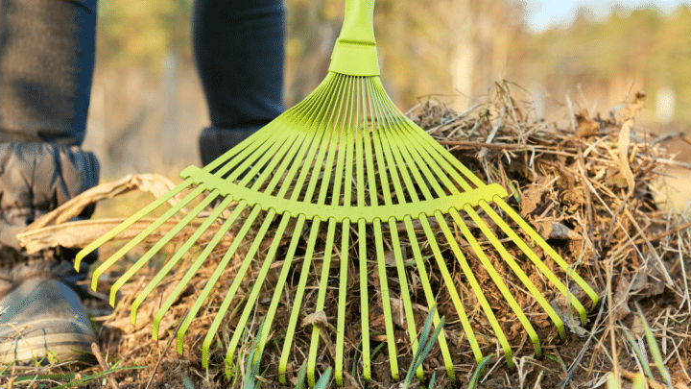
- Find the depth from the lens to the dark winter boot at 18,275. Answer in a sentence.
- Seen from the camera, the dark winter boot at 18,275 lies at a depth of 72.5 cm.
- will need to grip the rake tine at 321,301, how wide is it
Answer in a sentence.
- A grasp on the rake tine at 321,301 requires a jaw opening of about 0.5 cm.
